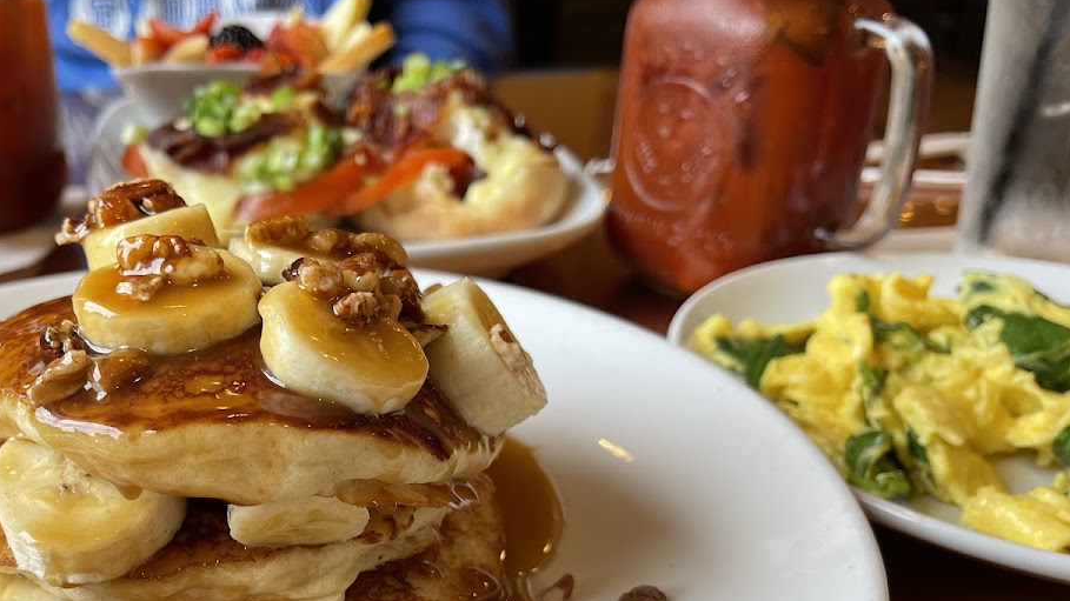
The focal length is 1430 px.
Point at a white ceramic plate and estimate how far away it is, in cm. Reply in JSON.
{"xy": [420, 251], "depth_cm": 42.5}
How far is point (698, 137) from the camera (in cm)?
42.5
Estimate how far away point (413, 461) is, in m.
0.262
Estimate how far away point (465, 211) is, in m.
0.468
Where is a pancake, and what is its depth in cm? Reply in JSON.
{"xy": [195, 421], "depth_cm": 25.1}
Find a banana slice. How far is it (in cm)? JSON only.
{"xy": [74, 518], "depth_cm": 26.3}
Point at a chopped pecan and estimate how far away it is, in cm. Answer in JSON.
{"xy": [120, 207], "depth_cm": 29.8}
